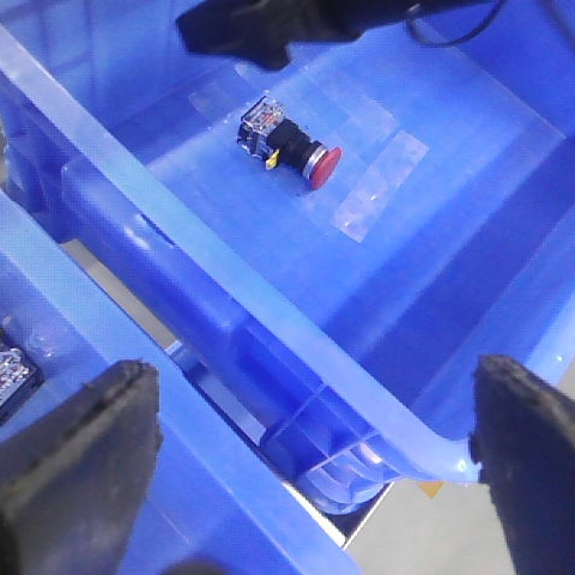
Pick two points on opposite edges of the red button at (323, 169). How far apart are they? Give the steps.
Real size ≈ 3.9 cm
Edge pixels: (311, 188), (338, 147)
Apparent size = √((338 - 311)² + (188 - 147)²) = 49 px
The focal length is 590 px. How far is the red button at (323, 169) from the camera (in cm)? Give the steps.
Distance from the camera = focal length · real size / apparent size = 590 · 3.9 / 49 = 47.0 cm
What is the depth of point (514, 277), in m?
0.493
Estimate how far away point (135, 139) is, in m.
0.464
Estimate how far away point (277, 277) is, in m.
0.435
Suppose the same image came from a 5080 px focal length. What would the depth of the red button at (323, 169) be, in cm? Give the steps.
Distance from the camera = focal length · real size / apparent size = 5080 · 3.9 / 49 = 404.3 cm
